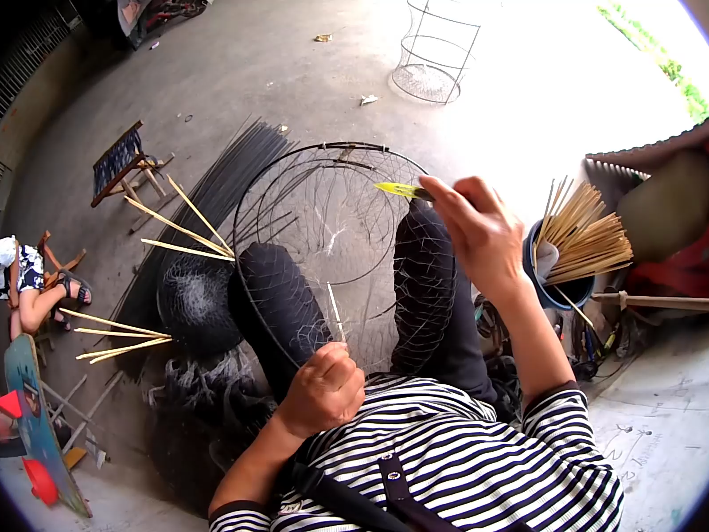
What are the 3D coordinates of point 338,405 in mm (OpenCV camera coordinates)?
(-17, 151, 268)

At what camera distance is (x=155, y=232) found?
2.868 ft

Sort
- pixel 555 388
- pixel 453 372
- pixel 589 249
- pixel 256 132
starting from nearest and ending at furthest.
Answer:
pixel 555 388 < pixel 453 372 < pixel 589 249 < pixel 256 132

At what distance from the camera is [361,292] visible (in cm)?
81.4

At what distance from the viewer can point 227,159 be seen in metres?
0.941

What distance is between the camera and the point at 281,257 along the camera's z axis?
1.324 feet

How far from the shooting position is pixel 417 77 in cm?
100.1

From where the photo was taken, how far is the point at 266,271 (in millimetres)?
378

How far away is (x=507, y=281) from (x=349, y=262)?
589 mm

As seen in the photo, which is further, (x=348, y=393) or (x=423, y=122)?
(x=423, y=122)

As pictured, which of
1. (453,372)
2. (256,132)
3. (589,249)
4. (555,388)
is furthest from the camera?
(256,132)

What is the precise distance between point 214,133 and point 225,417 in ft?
3.652

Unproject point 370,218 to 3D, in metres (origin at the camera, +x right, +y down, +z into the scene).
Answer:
(0.046, -0.133, 0.759)

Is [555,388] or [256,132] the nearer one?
[555,388]

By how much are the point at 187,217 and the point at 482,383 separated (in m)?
1.053

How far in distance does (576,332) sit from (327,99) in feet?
4.496

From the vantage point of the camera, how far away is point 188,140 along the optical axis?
100.1 centimetres

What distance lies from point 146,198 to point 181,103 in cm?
61.2

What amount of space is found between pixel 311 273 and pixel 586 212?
81.6cm

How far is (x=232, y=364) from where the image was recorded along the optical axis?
0.737 meters

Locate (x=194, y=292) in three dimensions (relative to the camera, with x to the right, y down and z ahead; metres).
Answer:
(-0.454, 0.075, 0.681)

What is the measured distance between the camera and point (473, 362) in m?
0.405
